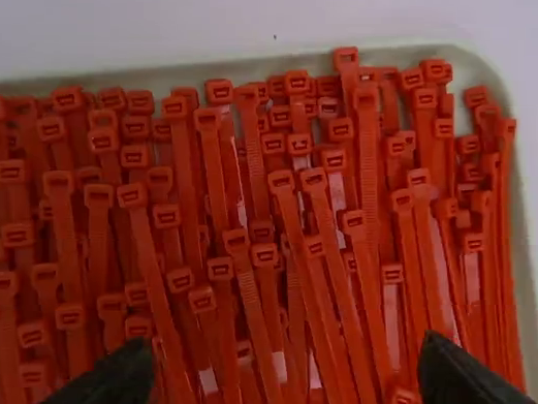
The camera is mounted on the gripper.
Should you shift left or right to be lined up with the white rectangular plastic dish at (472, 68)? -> right
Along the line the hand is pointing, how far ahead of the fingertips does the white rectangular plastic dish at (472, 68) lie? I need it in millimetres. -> 110 millimetres
